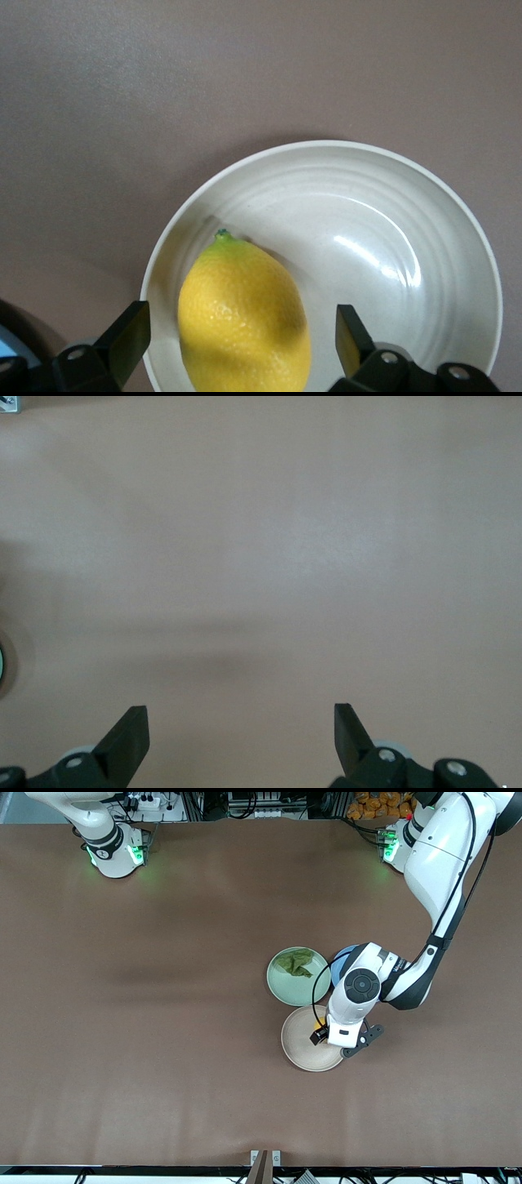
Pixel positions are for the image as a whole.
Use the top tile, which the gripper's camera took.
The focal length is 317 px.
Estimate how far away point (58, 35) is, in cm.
17.4
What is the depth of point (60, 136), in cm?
18.1
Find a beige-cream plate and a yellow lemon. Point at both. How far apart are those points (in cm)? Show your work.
Beige-cream plate: at (408, 246), depth ≈ 18.5 cm
Yellow lemon: at (245, 322), depth ≈ 13.2 cm
Gap in the image plane ≈ 9.5 cm
Depth gap = 18.5 - 13.2 = 5.3 cm
Straight-line distance = √(gap in the image plane² + depth gap²) = √(9.5² + 5.3²) = 10.9 cm
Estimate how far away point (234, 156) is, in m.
0.184
